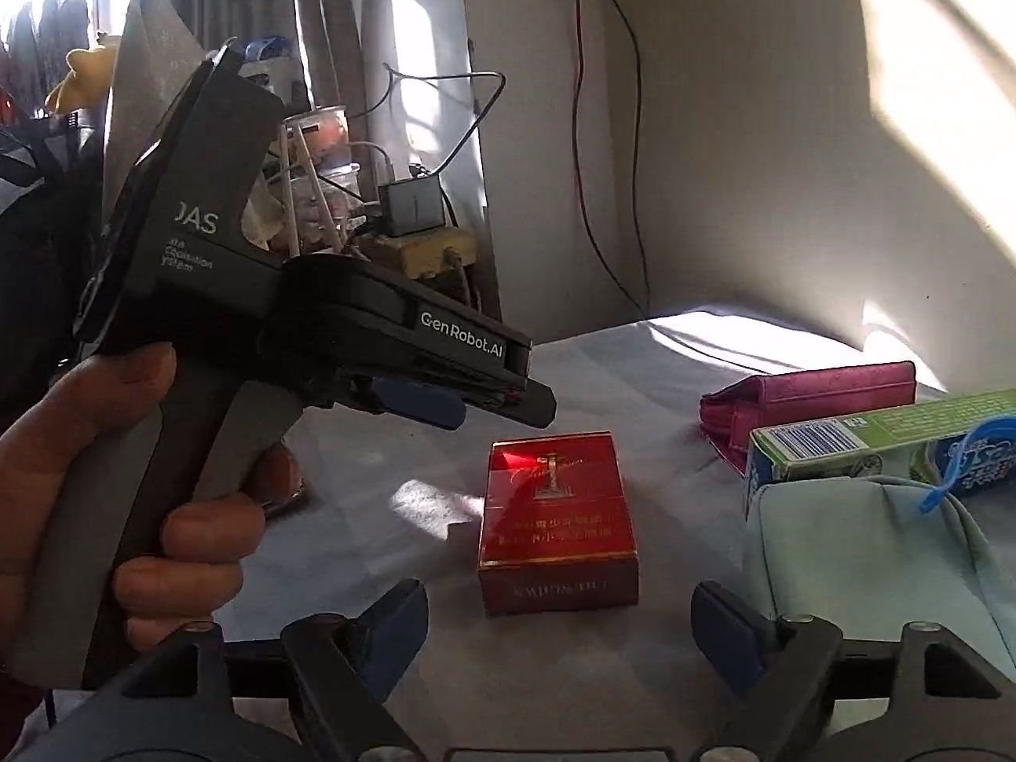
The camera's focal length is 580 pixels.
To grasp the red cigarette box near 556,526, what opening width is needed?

I'd estimate 54 mm.

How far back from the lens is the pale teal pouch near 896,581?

166 mm from the camera.

